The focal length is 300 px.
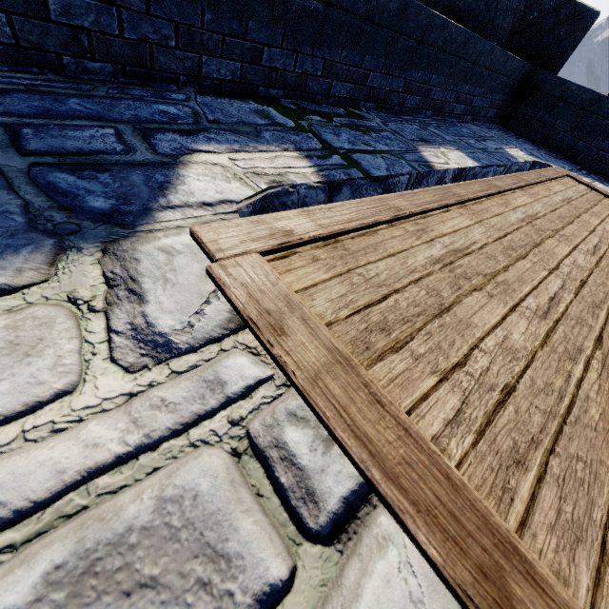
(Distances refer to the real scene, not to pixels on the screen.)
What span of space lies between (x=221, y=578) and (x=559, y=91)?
27.5ft

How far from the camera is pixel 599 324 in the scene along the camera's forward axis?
66.4 inches

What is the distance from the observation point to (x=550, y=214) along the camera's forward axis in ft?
9.59

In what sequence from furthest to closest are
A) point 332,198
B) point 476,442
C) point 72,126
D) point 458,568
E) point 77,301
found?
point 332,198, point 72,126, point 476,442, point 77,301, point 458,568

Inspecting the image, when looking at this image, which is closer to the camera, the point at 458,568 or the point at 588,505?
the point at 458,568

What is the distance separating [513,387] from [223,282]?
115 cm

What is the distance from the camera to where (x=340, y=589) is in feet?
1.99

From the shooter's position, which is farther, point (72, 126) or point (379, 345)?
point (72, 126)

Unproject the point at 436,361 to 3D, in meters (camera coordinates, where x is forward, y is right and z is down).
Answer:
(1.12, 0.49, 0.21)

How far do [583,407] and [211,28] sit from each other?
3.20 m

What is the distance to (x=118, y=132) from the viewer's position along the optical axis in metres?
1.60

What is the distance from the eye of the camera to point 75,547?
54 cm

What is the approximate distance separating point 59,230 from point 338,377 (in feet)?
3.43

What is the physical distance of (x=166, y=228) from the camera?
1.19 meters

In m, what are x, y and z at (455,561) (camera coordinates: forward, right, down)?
(0.66, 0.33, 0.56)

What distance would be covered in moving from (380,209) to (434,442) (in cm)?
132

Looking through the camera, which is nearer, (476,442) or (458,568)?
(458,568)

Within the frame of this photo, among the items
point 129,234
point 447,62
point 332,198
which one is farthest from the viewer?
point 447,62

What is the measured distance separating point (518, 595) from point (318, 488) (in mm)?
472

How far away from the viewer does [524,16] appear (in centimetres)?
557

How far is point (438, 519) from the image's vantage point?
0.71 metres

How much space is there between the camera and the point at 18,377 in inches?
27.4

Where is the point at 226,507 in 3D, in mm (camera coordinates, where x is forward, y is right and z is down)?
(643, -164, 429)
